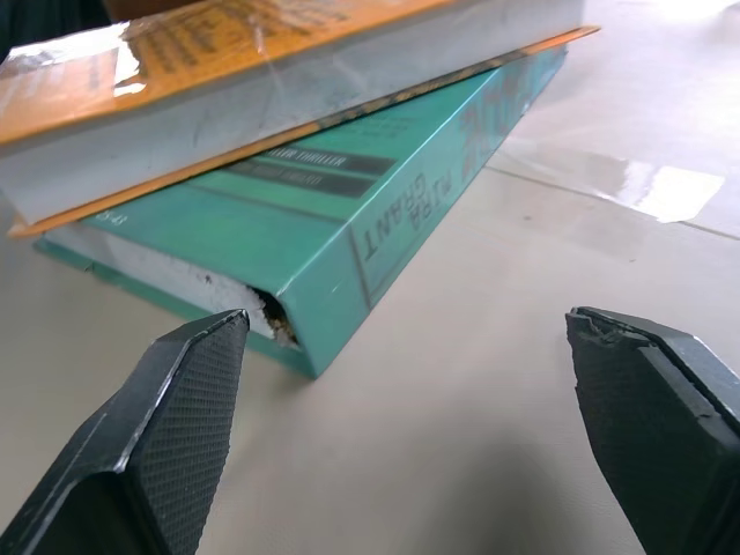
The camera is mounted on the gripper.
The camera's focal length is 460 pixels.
Along the depth axis, the spot at x=602, y=132 lies beyond the teal-green book at x=347, y=221 by 7.4 cm.
The extra depth of the spot at x=311, y=139 over the spot at x=317, y=176 is 2.2 cm.
Looking at the spot at x=512, y=60 and the spot at x=214, y=194, what sits nearer the lens is the spot at x=214, y=194.
In the real scene, the spot at x=481, y=501 and the spot at x=214, y=194 are separated by 11.3 cm, point to point.
Looking through the camera, the spot at x=633, y=383 is about 7.3 cm away.
From the viewpoint of this photo, the spot at x=481, y=501 is 9.0 cm away.
